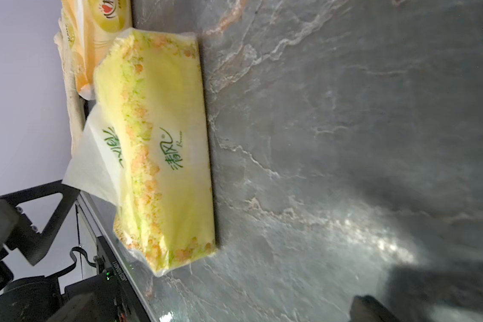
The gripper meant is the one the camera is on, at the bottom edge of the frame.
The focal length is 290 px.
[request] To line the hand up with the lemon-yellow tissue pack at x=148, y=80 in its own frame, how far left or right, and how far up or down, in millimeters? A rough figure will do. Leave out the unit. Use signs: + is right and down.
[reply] [-40, -51]
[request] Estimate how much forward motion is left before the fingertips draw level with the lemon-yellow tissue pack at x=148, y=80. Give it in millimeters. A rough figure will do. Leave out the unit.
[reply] 91
